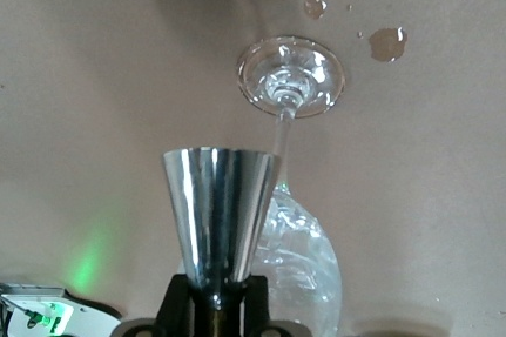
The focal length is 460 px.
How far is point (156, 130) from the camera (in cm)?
36.5
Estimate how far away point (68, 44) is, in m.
0.304
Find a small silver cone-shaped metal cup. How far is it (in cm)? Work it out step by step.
Location: (221, 186)
Opposite edges: (221, 148), (221, 308)
Span in the image = 308 - 148 = 160 px
True span ≈ 4.9 cm
Distance from the camera = focal length · true span / span in the image = 460 · 4.9 / 160 = 14.1 cm
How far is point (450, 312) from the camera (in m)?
0.559
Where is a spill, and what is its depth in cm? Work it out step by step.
Location: (388, 41)
Opposite edges: (371, 46), (404, 44)
Span in the image = √((404 - 371)² + (46 - 44)²) = 33 px
True span ≈ 1.8 cm
Distance from the camera = focal length · true span / span in the image = 460 · 1.8 / 33 = 25.1 cm
